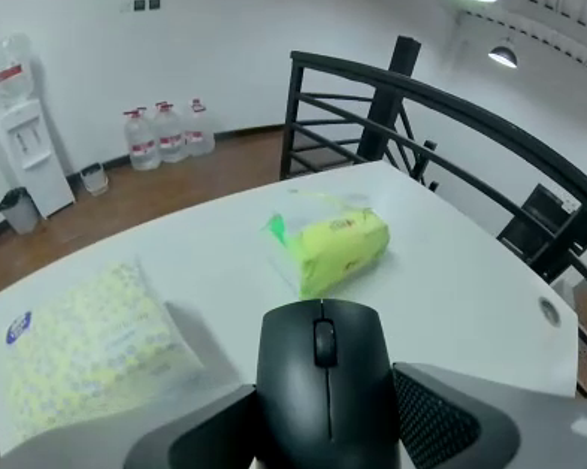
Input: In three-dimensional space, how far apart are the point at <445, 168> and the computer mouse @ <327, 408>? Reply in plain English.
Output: Straight-line distance, the point at <445, 168> to the computer mouse @ <327, 408>: 935 millimetres.
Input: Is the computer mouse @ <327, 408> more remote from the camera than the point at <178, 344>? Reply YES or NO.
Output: NO
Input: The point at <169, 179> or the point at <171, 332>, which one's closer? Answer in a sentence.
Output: Between the point at <171, 332> and the point at <169, 179>, the one that comes first in depth is the point at <171, 332>.
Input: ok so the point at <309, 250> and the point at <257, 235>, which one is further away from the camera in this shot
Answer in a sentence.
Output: When the point at <309, 250> and the point at <257, 235> are compared by camera distance, the farther is the point at <257, 235>.
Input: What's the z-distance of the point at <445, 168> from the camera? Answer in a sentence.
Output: Judging by eye, the point at <445, 168> is 746 millimetres from the camera.
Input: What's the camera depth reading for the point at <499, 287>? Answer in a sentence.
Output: Along the camera's viewing axis, the point at <499, 287> is 287 millimetres out.
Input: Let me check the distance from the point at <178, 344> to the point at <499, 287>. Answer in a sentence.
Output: The real-world distance between the point at <178, 344> and the point at <499, 287> is approximately 452 millimetres.
